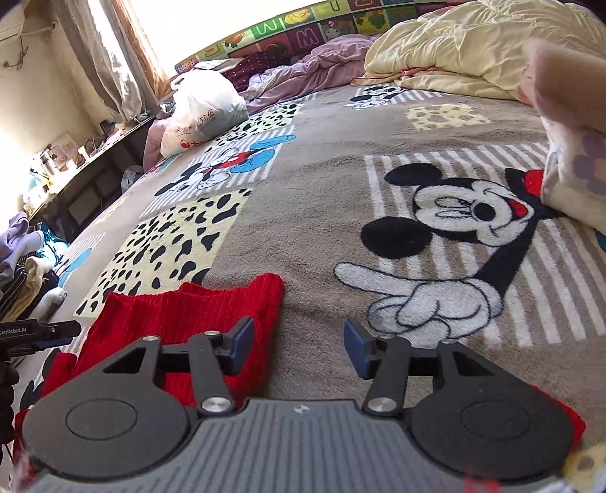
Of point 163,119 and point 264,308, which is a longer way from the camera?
point 163,119
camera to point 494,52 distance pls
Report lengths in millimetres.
358 millimetres
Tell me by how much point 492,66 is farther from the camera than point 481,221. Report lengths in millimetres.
162 millimetres
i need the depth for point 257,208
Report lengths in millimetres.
371 millimetres
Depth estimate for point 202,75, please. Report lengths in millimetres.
901 millimetres
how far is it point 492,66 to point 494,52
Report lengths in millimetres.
35 millimetres
